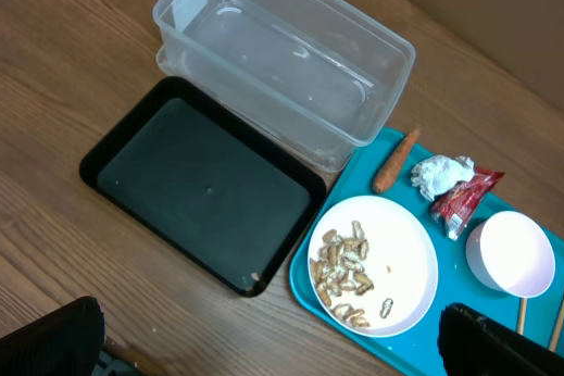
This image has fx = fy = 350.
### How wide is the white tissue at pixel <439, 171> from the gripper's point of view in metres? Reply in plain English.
The physical width of the white tissue at pixel <439, 171> comes out to 0.052 m.

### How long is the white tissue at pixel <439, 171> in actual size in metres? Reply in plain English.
The real-world length of the white tissue at pixel <439, 171> comes to approximately 0.088 m.

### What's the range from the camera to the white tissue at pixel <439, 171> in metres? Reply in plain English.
The range from the camera to the white tissue at pixel <439, 171> is 0.512 m.

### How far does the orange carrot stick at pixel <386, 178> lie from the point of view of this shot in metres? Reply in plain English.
Seen from the camera, the orange carrot stick at pixel <386, 178> lies at a depth of 0.506 m.

